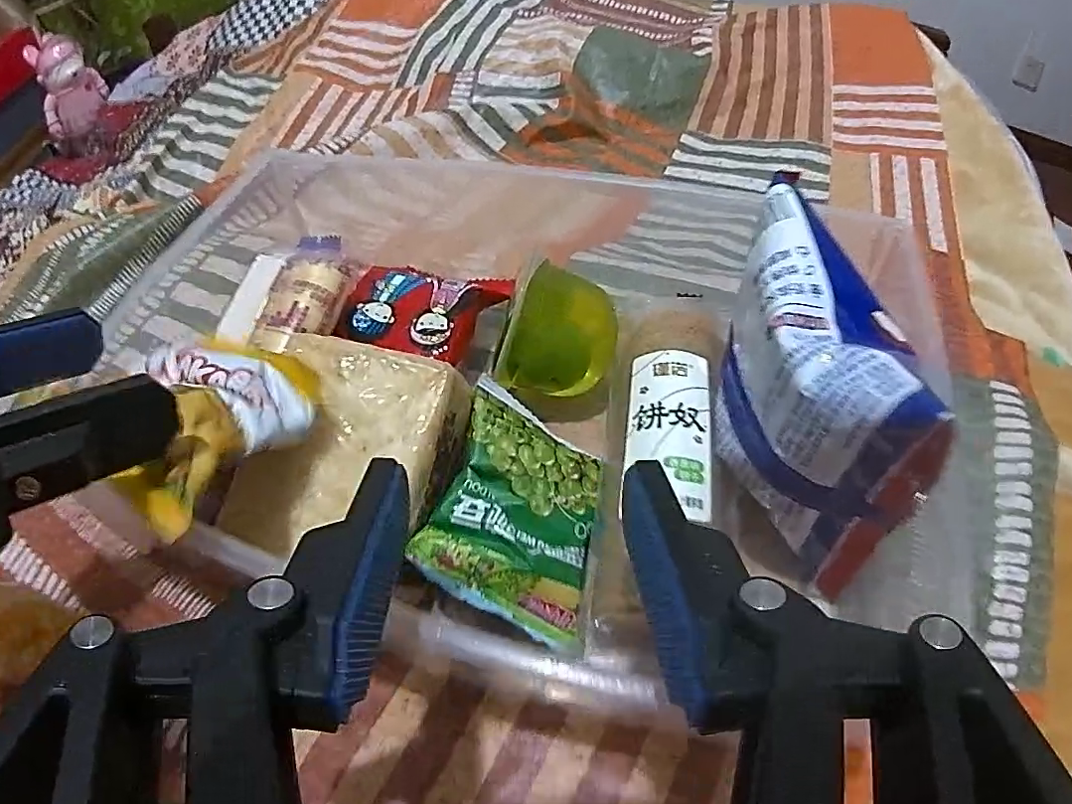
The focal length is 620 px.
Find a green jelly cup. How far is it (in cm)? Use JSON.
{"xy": [562, 334], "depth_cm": 16.8}
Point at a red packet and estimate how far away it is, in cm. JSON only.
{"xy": [420, 314], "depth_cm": 18.2}
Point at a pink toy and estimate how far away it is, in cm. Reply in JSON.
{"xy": [71, 82], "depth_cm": 63.6}
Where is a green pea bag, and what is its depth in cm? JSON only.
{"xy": [529, 497], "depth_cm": 13.1}
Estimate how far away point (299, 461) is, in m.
0.132
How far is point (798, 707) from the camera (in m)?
0.055
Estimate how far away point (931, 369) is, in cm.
11.1
